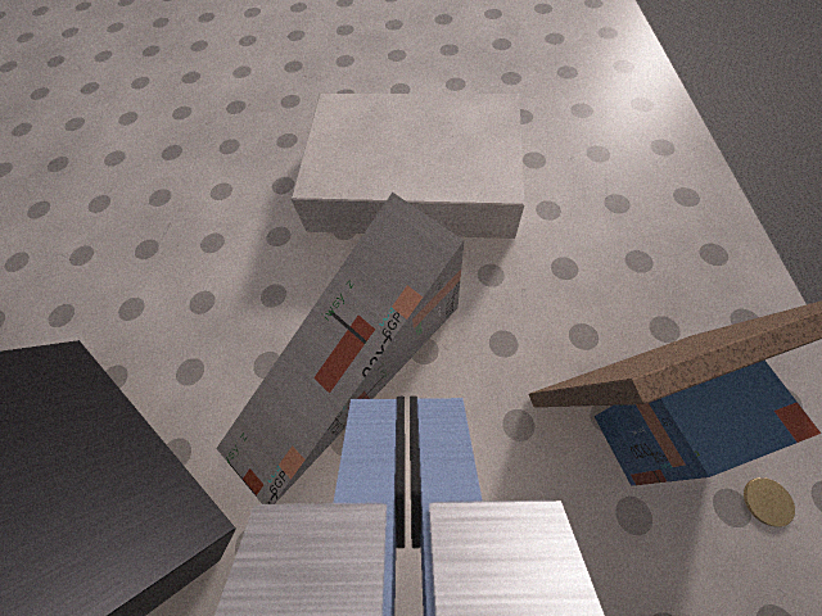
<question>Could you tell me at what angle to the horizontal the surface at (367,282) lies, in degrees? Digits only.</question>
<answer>25</answer>
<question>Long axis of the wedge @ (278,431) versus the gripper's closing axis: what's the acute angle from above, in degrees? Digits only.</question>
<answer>47</answer>
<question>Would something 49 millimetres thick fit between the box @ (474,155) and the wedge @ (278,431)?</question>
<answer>No.</answer>
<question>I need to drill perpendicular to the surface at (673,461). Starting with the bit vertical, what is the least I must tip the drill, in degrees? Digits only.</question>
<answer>90</answer>
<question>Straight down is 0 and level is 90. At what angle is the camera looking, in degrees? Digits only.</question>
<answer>26</answer>
